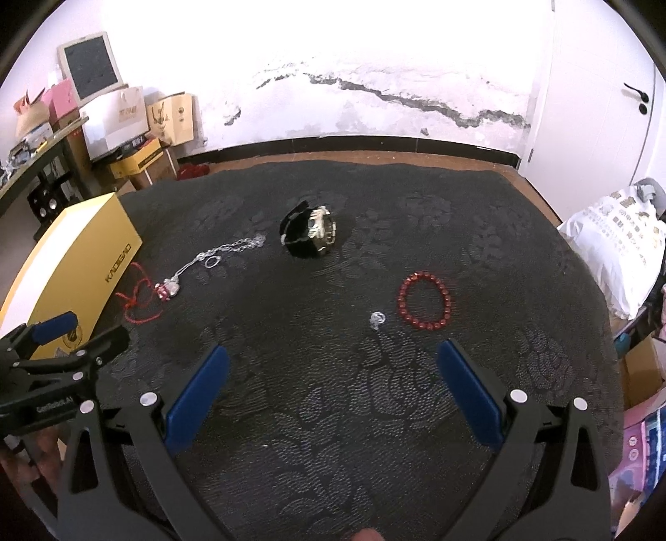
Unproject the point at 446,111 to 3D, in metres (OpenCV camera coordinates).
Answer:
(0.702, -1.010, 1.256)

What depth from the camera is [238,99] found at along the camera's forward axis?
1240 mm

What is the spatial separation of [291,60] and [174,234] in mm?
1356

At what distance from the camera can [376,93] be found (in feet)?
4.016

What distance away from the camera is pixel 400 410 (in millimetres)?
186

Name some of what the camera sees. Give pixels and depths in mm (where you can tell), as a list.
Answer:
- watch (310,234): 276 mm
- white printed bag (615,249)
- bead bracelet (424,300)
- door (603,104)

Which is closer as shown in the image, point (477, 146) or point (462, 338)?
point (462, 338)

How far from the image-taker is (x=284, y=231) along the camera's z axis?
0.302m

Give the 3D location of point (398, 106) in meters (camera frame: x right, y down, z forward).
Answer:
(0.386, -1.005, 1.275)

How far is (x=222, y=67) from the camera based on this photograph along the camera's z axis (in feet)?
3.453

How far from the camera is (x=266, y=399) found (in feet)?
0.647

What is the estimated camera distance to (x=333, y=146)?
1.502 meters

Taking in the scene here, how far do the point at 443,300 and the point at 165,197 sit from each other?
0.542 metres

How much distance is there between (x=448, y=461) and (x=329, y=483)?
3.86 inches

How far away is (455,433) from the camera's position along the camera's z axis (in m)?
0.166

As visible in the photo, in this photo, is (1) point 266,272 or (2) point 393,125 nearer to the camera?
(1) point 266,272

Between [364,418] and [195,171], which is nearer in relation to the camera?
[364,418]

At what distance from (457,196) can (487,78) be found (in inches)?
57.30
